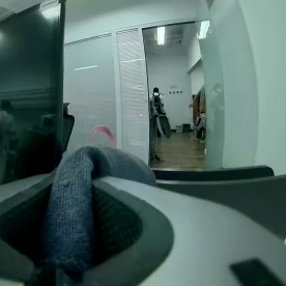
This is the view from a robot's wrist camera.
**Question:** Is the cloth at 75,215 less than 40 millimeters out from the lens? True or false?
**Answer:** false

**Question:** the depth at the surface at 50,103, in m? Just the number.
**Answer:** 0.102

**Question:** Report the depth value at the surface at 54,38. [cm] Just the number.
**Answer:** 9.1

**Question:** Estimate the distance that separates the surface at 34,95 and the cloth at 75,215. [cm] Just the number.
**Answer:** 9.5

